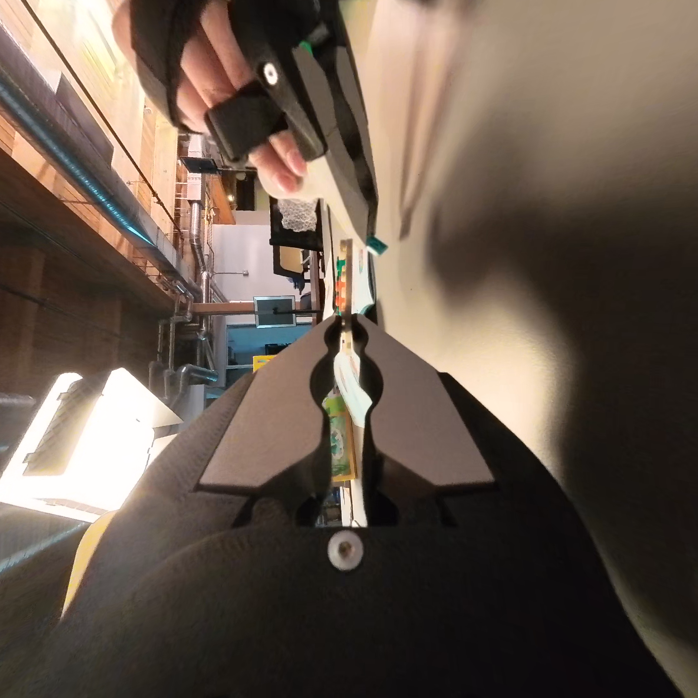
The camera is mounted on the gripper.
Query: What's the depth of the grey table near [532, 183] in this frame?
Result: I'd say 9.0 centimeters.
Query: Which lies at the greater depth: point [181, 109] or point [164, 295]?
Result: The farther one is point [164, 295].
Query: Depth to point [44, 444], please.
Result: Depth: 44.1 centimeters.
Query: distance from camera to point [254, 51]?
Result: 12.0 centimeters, roughly.
Query: Can you tell how far point [20, 647] is from the camera?
Result: About 246.5 centimeters.
Query: Find the depth of point [325, 13].
Result: 14.7 centimeters from the camera.
Query: How far is point [67, 129] from me, looking through this camera?
Result: I'd say 241.3 centimeters.
Query: I need the actual distance from point [44, 444] to the grey table near [532, 183], not the on-screen one.
Result: Approximately 64.4 centimeters.
